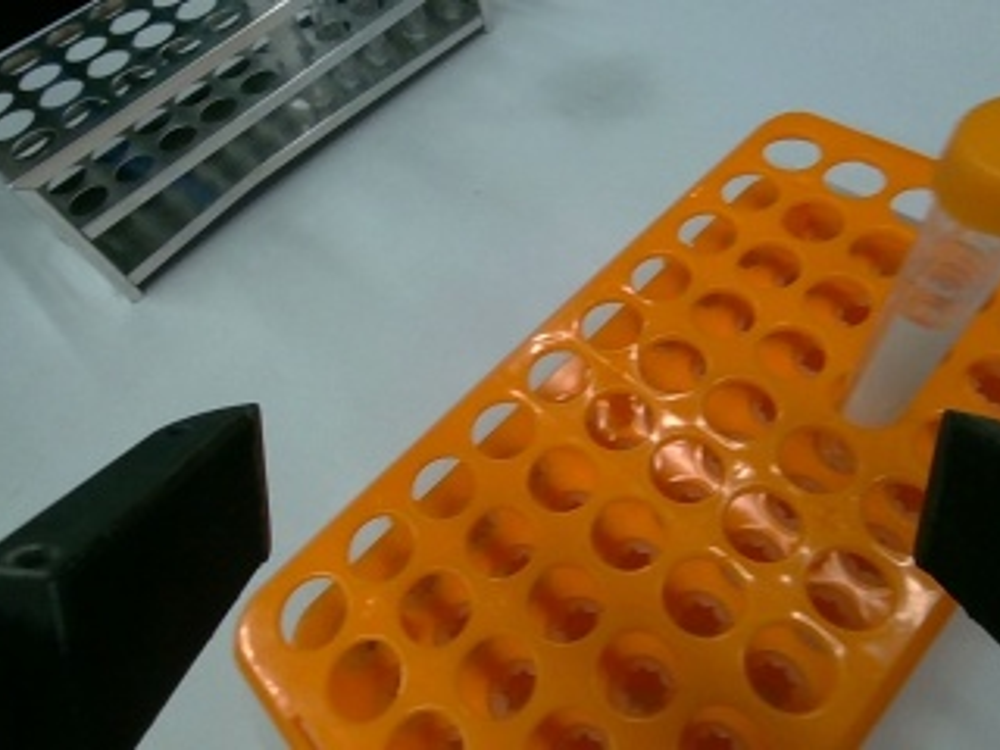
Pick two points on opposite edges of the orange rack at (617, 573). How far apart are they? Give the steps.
True size ≈ 12.4 cm
Edge pixels: (553, 314), (900, 687)
Size in the image = √((900 − 553)² + (687 − 314)²) = 509 px
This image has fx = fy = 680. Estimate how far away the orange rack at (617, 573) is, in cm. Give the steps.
Depth = focal length × true size ÷ size in the image = 680 × 12.4 ÷ 509 = 16.6 cm
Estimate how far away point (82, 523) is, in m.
0.06
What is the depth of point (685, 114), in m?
0.31
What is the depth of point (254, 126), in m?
0.33
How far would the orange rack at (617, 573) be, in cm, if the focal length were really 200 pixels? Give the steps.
Depth = focal length × true size ÷ size in the image = 200 × 12.4 ÷ 509 = 4.9 cm
